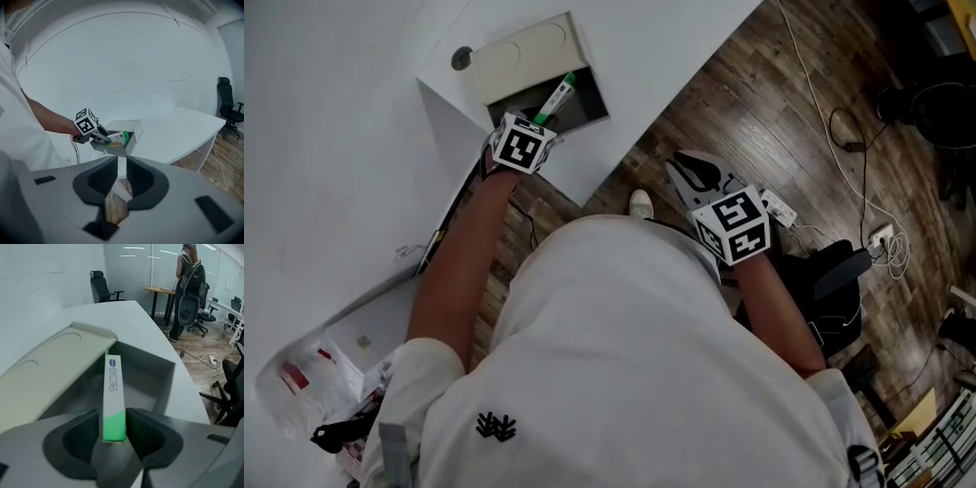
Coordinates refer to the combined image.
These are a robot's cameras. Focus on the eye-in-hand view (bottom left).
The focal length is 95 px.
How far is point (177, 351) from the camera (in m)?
1.21
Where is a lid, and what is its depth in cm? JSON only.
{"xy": [48, 379], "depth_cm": 10.9}
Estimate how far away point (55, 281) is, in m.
0.48
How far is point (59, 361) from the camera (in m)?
0.13
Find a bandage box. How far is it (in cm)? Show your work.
Position in the image: (112, 391)
Edges: (103, 397), (123, 397)
Size in the image = 123 - 103 = 20 px
Physical size ≈ 2.2 cm
Depth = focal length × physical size / size in the image = 95 × 2.2 / 20 = 10.5 cm
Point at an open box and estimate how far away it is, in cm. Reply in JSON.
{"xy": [163, 371], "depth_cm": 15.2}
